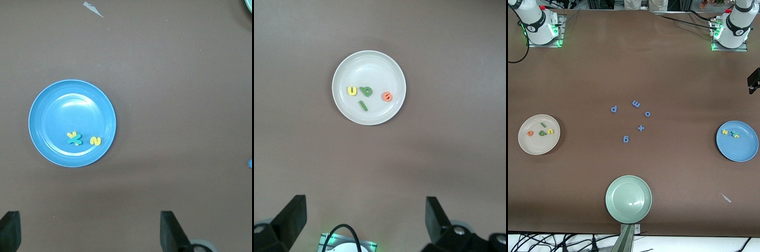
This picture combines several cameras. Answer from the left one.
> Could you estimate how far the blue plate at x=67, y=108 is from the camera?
Approx. 538 millimeters
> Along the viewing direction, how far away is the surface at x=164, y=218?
Approx. 142 millimeters
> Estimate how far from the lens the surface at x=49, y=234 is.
Approx. 559 millimeters
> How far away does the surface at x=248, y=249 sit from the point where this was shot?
Approx. 598 millimeters
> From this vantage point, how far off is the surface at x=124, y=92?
Approx. 552 millimeters
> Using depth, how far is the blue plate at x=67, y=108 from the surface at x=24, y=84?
Approx. 117 millimeters
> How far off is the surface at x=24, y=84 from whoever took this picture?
Approx. 532 millimeters
